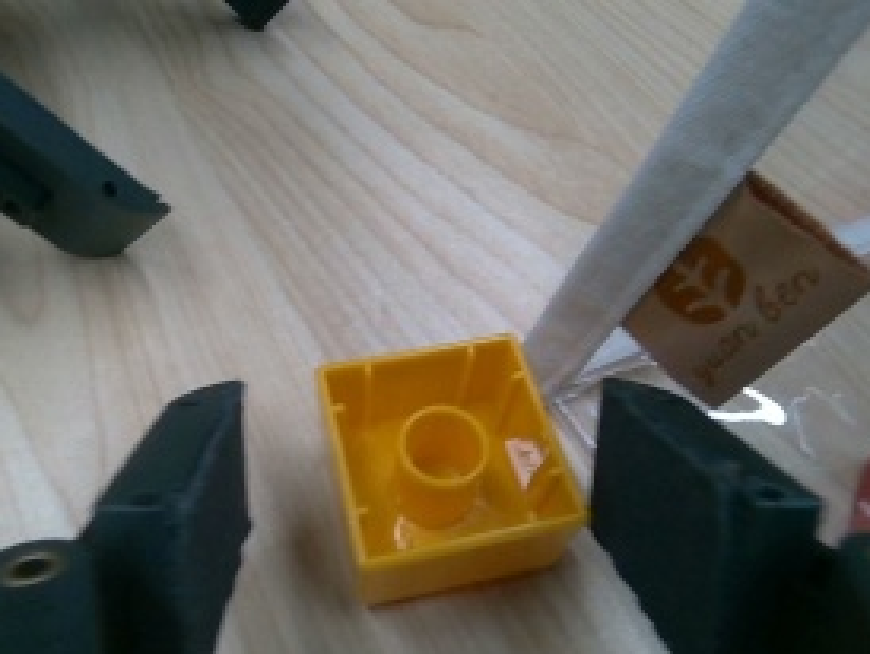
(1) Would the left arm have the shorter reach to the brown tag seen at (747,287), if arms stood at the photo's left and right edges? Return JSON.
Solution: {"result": "no"}
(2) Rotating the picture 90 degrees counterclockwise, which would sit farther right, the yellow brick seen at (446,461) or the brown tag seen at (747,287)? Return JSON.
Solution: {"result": "the yellow brick"}
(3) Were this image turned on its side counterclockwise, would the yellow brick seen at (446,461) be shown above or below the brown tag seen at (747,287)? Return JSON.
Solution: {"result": "below"}
